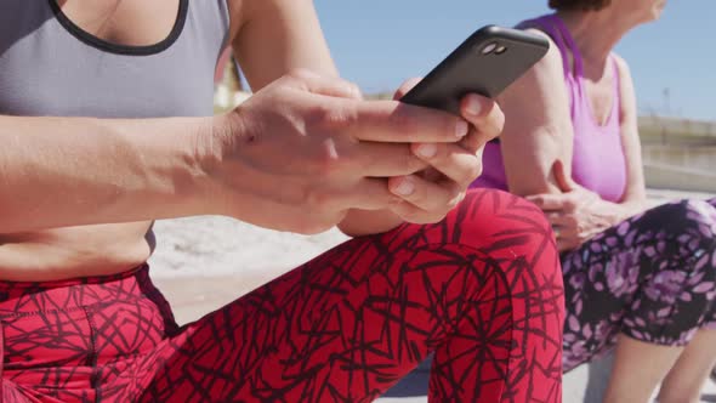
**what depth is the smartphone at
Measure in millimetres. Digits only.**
645

